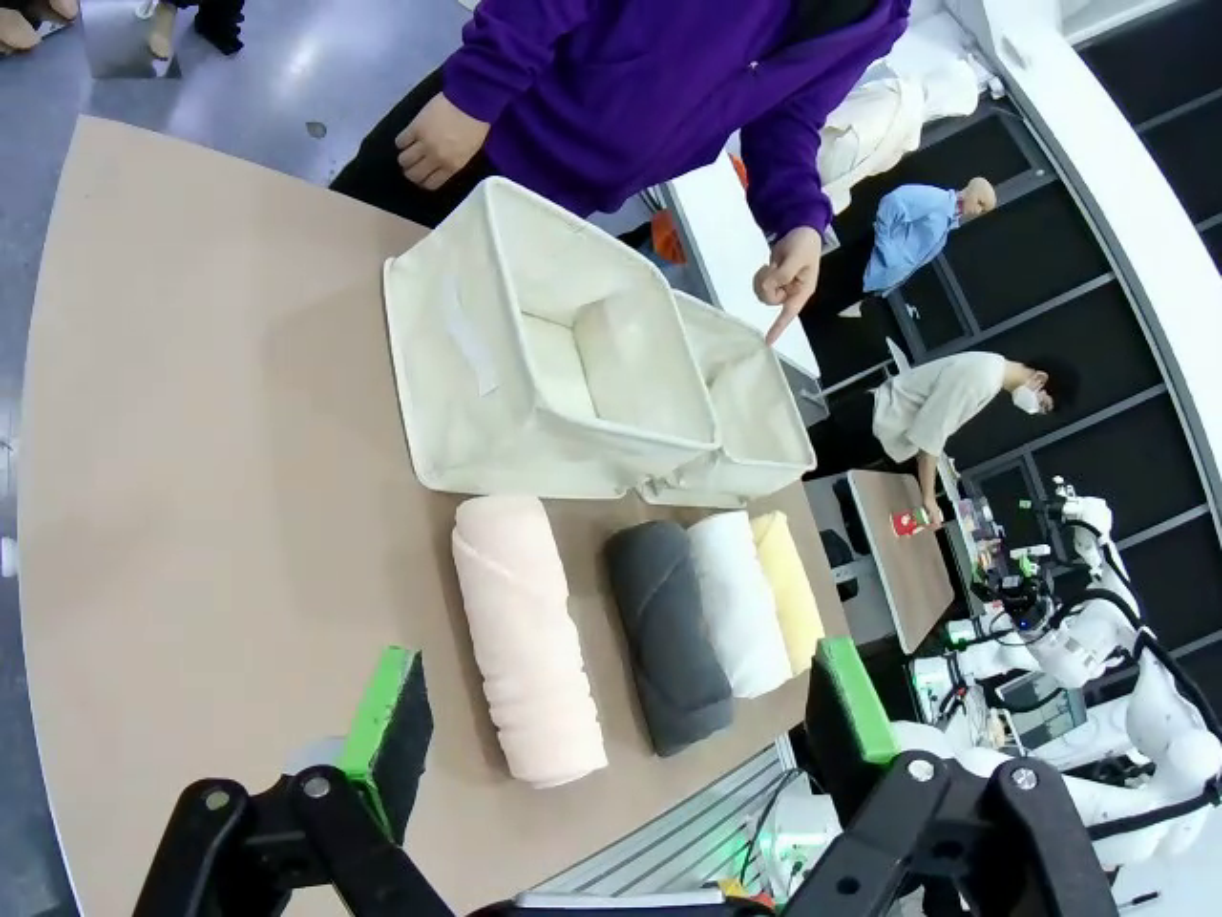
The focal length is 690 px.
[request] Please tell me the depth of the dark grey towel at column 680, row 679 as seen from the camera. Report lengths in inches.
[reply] 23.8 in
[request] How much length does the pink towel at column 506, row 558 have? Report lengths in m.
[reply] 0.214 m
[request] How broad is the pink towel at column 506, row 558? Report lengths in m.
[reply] 0.073 m
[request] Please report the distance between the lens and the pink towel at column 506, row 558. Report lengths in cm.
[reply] 48.9 cm
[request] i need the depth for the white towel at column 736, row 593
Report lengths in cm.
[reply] 74.3 cm
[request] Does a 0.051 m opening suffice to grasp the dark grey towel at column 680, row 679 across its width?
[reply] No
